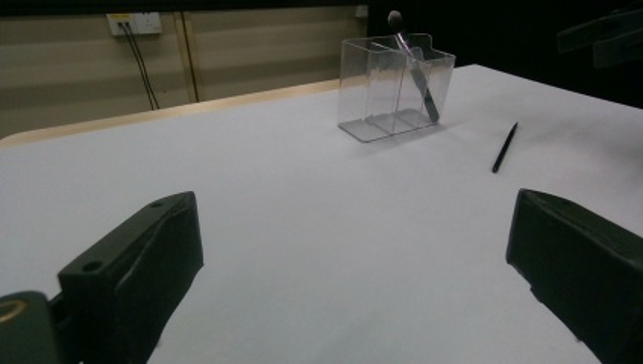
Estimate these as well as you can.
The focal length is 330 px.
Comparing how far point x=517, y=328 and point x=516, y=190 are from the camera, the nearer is point x=517, y=328.
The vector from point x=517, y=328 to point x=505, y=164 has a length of 20.6 cm.
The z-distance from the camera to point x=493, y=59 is 110.7 cm.
